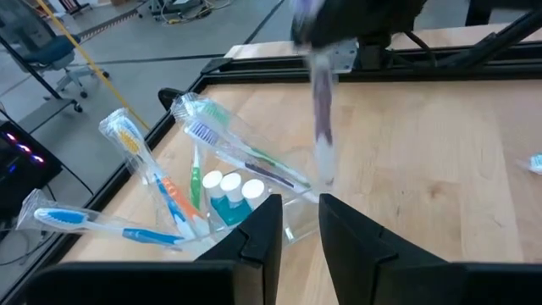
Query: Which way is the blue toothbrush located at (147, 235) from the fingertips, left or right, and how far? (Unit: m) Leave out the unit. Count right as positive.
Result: -0.127
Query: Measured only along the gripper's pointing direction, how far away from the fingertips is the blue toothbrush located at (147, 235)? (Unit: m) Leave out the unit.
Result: 0.116
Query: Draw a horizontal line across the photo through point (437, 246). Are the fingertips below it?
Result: no
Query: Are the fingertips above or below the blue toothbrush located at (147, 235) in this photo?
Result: above
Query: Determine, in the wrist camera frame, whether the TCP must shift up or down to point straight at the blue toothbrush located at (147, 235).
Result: down
